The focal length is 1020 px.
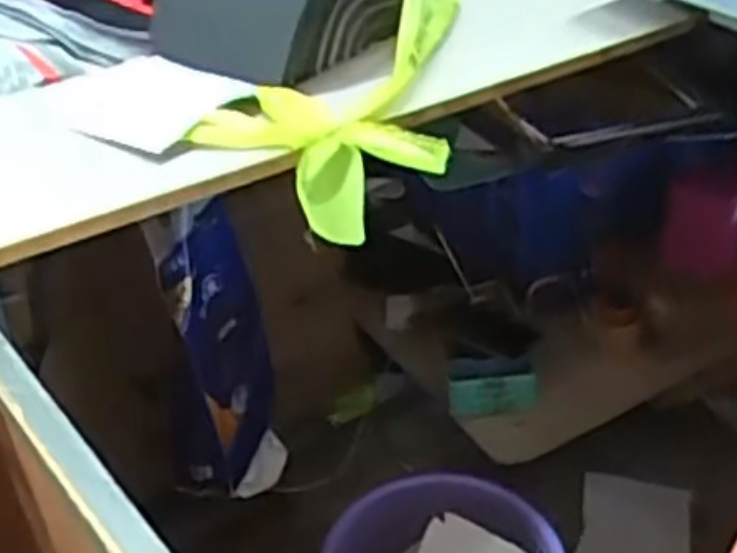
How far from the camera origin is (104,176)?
1.127 m

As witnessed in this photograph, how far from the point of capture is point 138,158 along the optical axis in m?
1.050

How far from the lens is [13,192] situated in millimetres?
1314

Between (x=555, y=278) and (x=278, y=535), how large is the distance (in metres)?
0.580

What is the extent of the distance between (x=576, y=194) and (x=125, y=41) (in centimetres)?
66.8

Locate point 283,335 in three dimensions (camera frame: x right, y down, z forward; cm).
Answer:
(-14.0, 9.7, 166.4)

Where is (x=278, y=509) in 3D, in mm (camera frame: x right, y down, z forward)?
(-132, 340, 1484)

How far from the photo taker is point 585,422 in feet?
5.018

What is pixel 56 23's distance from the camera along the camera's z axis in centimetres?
147.1

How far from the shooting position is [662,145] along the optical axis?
4.749 ft

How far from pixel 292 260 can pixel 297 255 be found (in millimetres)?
12

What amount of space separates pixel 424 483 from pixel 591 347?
1.292 feet

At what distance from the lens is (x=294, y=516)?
4.993 ft

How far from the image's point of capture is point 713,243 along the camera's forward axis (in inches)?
58.44

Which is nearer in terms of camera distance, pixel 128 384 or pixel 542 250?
pixel 128 384

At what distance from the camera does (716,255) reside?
149.3 centimetres

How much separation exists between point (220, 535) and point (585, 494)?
0.580 meters

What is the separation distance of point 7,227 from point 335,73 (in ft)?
1.829

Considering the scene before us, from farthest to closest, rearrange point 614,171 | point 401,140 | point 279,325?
point 279,325
point 614,171
point 401,140

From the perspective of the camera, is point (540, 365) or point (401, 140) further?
point (540, 365)

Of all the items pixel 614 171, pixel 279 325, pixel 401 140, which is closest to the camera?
pixel 401 140

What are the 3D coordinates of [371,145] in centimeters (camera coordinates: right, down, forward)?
(0.3, -12.7, 98.6)

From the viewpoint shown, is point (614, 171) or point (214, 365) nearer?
point (214, 365)
